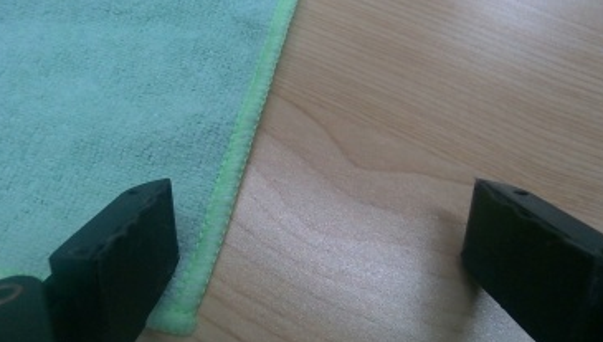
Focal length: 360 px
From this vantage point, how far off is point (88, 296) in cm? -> 5.9cm
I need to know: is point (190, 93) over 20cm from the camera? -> No
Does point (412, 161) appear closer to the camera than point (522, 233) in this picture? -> No
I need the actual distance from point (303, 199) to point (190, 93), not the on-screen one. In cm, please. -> 4.8cm
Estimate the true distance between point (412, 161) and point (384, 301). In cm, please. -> 4.5cm
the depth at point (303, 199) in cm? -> 10.9cm
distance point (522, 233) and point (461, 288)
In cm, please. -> 3.4cm
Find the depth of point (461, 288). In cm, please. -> 9.9cm
